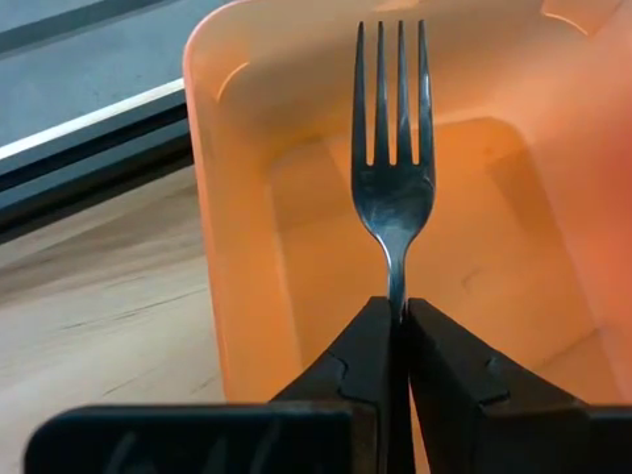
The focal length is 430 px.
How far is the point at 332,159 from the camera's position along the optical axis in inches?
6.73

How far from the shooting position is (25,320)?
0.162 meters

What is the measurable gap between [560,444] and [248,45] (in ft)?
0.403

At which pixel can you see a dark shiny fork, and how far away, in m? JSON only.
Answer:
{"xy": [394, 171], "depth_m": 0.105}

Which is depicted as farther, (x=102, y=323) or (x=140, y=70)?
(x=140, y=70)

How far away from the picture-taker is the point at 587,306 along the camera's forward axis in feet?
0.481

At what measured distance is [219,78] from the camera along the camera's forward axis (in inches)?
4.81

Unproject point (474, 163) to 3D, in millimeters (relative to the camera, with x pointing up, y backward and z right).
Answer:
(29, -166, 64)

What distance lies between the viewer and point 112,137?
0.163 metres

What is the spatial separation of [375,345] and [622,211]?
0.106m

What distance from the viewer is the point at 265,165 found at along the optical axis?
166 mm

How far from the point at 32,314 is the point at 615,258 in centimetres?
20.6

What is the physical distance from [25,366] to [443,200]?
0.529ft

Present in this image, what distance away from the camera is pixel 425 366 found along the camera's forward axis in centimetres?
8.0

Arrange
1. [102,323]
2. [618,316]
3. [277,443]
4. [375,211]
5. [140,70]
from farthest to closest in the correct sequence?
[140,70] → [102,323] → [618,316] → [375,211] → [277,443]

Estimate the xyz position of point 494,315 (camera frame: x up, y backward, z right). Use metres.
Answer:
(-0.029, -0.149, 0.065)

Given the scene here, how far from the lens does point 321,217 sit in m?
0.165

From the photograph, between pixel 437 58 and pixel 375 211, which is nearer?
pixel 375 211
